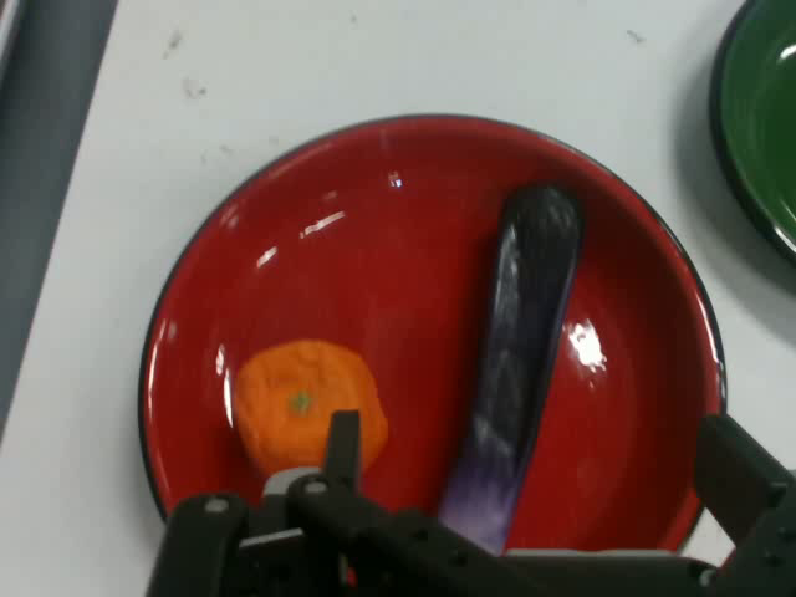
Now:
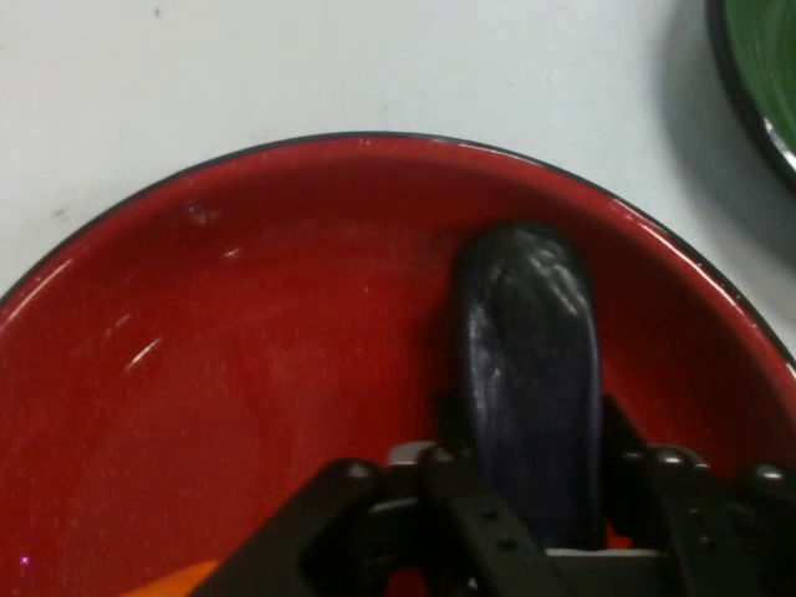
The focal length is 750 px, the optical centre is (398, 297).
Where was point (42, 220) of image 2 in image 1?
[263, 130]
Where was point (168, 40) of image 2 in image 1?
[357, 28]
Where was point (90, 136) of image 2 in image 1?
[299, 82]
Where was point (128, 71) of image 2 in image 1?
[329, 45]
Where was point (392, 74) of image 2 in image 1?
[497, 72]
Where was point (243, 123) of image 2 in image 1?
[395, 89]
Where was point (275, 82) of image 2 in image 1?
[420, 66]
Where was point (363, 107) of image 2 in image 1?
[474, 91]
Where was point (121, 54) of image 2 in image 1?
[325, 33]
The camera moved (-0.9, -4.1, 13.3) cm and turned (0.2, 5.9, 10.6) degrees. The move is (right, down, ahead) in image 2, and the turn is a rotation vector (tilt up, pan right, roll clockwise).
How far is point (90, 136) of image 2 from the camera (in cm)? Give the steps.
Match in image 1: (299, 82)
Lens distortion: small
Corrected for the turn = (299, 82) rotated by (-0.2, -5.9, -10.6) degrees = (181, 110)
Parallax in x = 181 - 90 = 91 px
Pixels from centre = 181 - 398 = -217 px
Depth = (focal length * move right - pixels from centre * move ahead) / parallax = (750 * (-0.9) - (-217) * 13.3) / 91 = (-675 - (-2886.1)) / 91 = 2211.1 / 91 = 24.3 cm
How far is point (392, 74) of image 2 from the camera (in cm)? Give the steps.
Match in image 1: (497, 72)
Lens distortion: small
Corrected for the turn = (497, 72) rotated by (-0.2, -5.9, -10.6) degrees = (377, 69)
Parallax in x = 377 - 392 = -15 px
Pixels from centre = 377 - 398 = -21 px
Depth = (focal length * move right - pixels from centre * move ahead) / parallax = (750 * (-0.9) - (-21) * 13.3) / (-15) = (-675 - (-279.3)) / (-15) = -395.7 / (-15) = 26.4 cm
